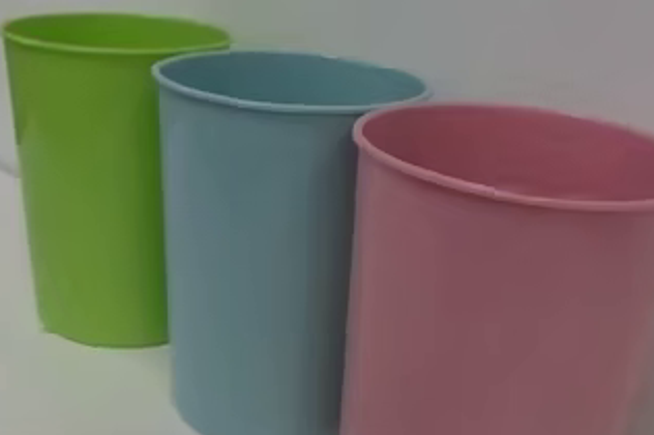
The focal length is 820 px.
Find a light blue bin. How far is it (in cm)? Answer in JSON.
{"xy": [257, 179], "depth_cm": 43.3}
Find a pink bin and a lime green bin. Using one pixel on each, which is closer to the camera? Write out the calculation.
Pink bin: pixel (503, 313), depth ≈ 34.2 cm
Lime green bin: pixel (81, 106), depth ≈ 53.1 cm
Compare the depths: 34.2 < 53.1
Answer: pink bin
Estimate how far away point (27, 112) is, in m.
0.553
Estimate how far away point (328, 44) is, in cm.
58.2
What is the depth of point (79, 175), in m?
0.556
